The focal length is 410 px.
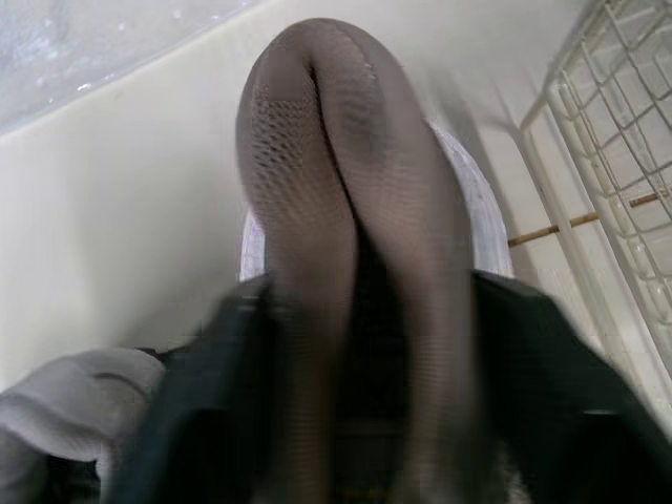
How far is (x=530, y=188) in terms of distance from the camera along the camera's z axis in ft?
0.478

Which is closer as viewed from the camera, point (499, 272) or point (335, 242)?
point (335, 242)

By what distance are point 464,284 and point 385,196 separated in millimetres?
21

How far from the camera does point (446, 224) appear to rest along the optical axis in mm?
74

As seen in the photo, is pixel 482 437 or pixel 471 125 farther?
pixel 471 125

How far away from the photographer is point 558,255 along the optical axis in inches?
5.59

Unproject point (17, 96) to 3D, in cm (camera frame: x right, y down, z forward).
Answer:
(-14.5, -7.1, 18.2)

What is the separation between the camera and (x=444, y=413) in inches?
2.77

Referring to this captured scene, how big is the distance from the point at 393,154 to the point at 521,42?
121 mm

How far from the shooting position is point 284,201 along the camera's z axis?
7.4 centimetres

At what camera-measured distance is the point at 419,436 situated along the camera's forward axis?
7.1cm

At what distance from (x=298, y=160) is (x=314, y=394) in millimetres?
42

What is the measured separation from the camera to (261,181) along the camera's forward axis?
75 mm

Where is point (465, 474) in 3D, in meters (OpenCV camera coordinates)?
(0.022, 0.037, 0.068)

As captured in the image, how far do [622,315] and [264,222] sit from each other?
129mm

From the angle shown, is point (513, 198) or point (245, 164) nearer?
point (245, 164)

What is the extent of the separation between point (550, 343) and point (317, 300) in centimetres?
3.8

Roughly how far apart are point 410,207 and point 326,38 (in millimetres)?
35

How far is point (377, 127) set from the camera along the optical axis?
72mm

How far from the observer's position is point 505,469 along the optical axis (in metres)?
0.071

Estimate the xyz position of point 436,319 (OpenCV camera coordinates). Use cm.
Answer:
(1.7, 1.2, 7.2)
